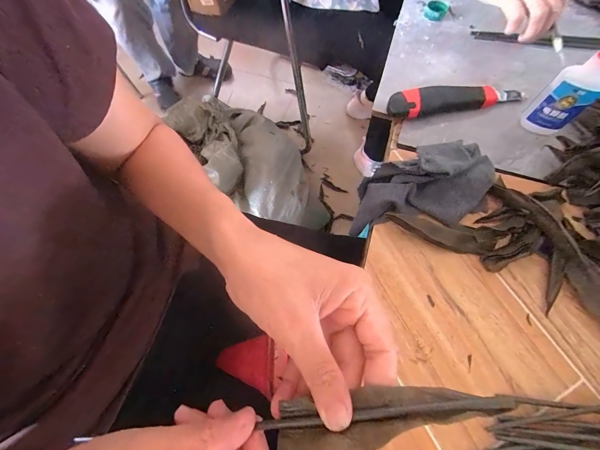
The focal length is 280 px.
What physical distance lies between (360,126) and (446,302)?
40.30 inches

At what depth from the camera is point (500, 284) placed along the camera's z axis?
276mm

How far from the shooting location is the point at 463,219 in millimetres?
303

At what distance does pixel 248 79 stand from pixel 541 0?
1.171 meters

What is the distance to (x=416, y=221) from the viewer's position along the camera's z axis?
0.281 m

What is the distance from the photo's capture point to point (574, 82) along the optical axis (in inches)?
11.36

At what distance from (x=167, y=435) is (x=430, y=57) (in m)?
0.486

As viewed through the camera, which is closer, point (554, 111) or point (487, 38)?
point (554, 111)

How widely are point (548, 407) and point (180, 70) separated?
1.483 meters

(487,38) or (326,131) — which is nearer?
(487,38)

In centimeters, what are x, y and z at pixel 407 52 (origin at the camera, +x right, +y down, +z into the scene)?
(15.6, -25.1, 41.2)

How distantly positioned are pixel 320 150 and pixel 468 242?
906 mm

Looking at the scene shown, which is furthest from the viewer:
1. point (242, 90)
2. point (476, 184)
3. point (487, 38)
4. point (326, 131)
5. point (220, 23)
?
point (242, 90)

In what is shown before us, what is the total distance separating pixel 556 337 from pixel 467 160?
18.2 centimetres

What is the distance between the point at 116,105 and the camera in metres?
0.222

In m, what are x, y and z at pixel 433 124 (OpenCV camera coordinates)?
(0.169, -0.126, 0.358)

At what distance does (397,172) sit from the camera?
29.4 cm

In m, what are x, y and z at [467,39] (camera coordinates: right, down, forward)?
(0.247, -0.274, 0.418)

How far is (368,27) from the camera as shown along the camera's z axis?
0.618 metres

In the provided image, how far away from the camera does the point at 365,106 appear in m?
1.097

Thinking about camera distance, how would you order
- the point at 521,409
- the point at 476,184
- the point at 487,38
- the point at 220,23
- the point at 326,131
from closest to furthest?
1. the point at 521,409
2. the point at 476,184
3. the point at 487,38
4. the point at 220,23
5. the point at 326,131

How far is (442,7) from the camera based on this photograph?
0.434 m

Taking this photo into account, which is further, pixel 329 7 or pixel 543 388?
pixel 329 7
